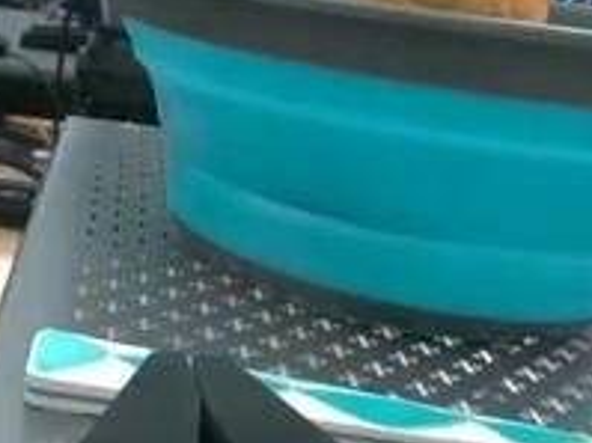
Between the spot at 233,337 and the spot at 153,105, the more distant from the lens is the spot at 153,105.
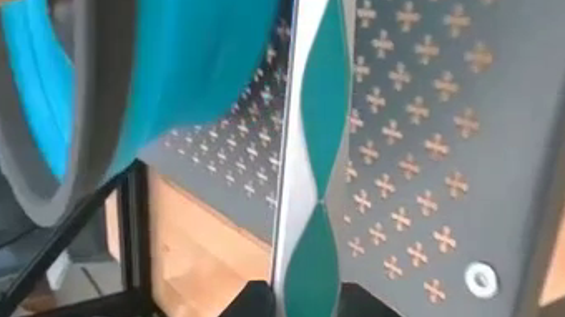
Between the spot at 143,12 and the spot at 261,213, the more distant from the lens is the spot at 261,213.
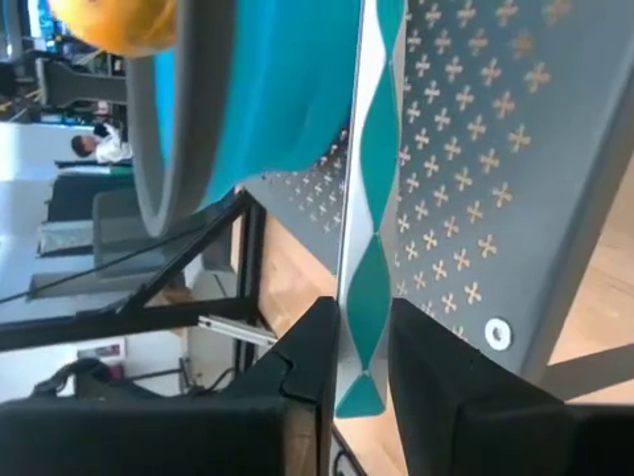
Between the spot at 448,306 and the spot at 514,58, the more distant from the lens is the spot at 448,306.
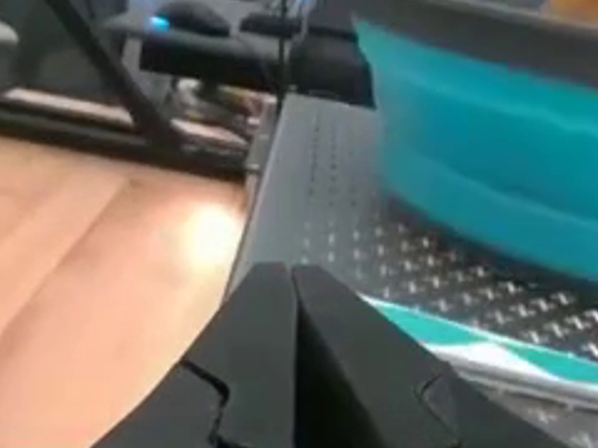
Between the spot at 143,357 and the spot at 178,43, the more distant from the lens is the spot at 178,43.
